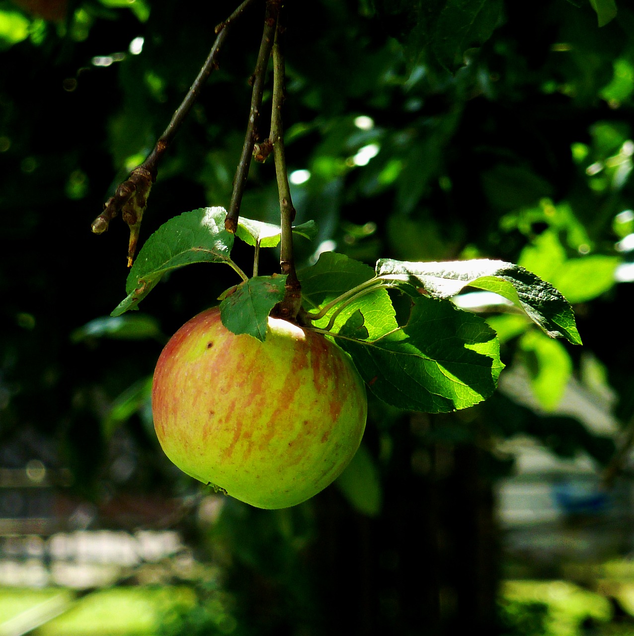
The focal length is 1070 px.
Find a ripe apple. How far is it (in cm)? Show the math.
Location: (257, 410)
Opposite edges: (154, 376), (360, 440)
Size in pixels = sqrt((360 - 154)^2 + (440 - 376)^2) = 216 px
Real size: about 7.7 cm
Distance from the camera = focal length * real size / size in pixels = 1070 * 7.7 / 216 = 38.1 cm
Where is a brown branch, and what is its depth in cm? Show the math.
Location: (284, 188)
Opposite edges: (279, 25), (292, 320)
Size in pixels = sqrt((292 - 279)^2 + (320 - 25)^2) = 295 px
Real size: about 10.6 cm
Distance from the camera = focal length * real size / size in pixels = 1070 * 10.6 / 295 = 38.4 cm
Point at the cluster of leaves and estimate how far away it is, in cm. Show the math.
Location: (363, 309)
Opposite edges: (141, 252), (580, 341)
Size in pixels = sqrt((580 - 141)^2 + (341 - 252)^2) = 448 px
Real size: about 16.1 cm
Distance from the camera = focal length * real size / size in pixels = 1070 * 16.1 / 448 = 38.5 cm
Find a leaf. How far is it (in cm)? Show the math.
Location: (489, 279)
Opposite edges: (378, 261), (571, 310)
Size in pixels = sqrt((571 - 378)^2 + (310 - 261)^2) = 199 px
Real size: about 6.5 cm
Distance from the camera = focal length * real size / size in pixels = 1070 * 6.5 / 199 = 34.9 cm
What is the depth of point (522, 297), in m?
0.35
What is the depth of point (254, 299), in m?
0.36
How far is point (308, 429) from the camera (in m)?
0.38
